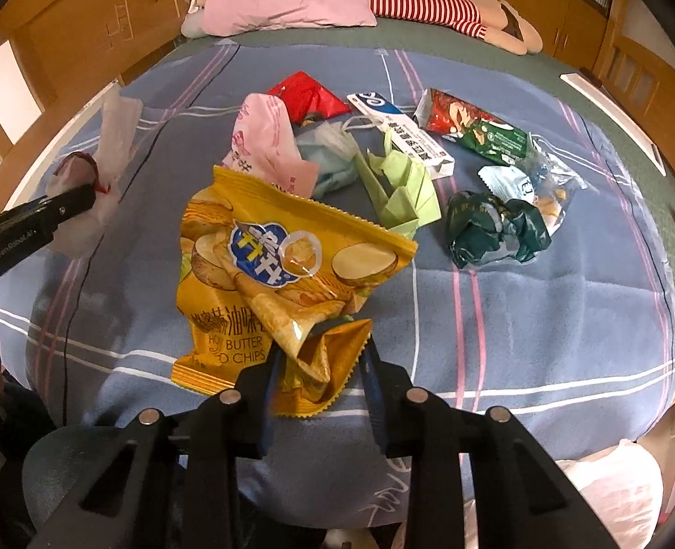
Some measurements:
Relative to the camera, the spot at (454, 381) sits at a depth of 0.149 m.
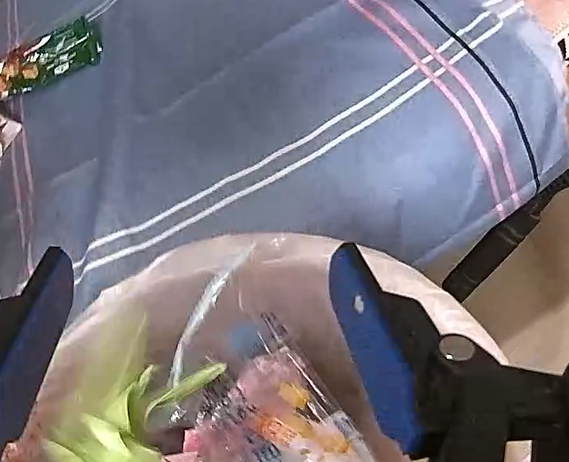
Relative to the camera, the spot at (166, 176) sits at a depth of 0.332 m.
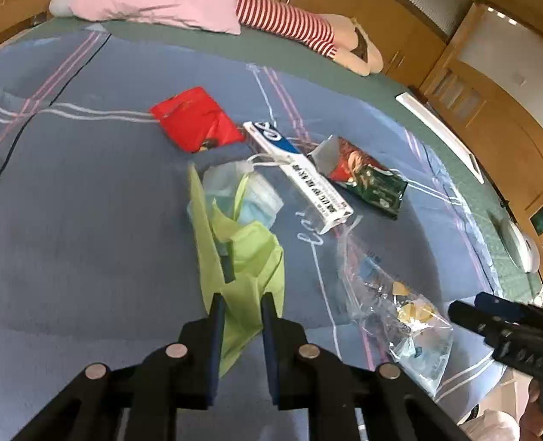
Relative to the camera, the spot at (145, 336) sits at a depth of 0.126 m.
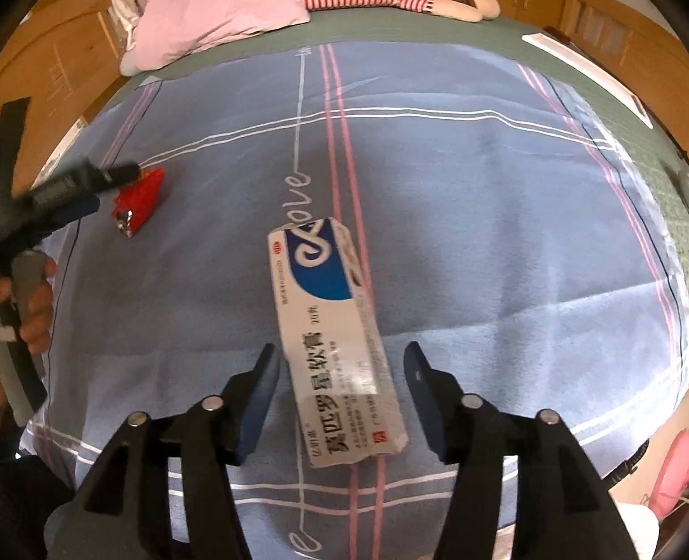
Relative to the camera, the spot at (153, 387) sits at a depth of 0.141 m.
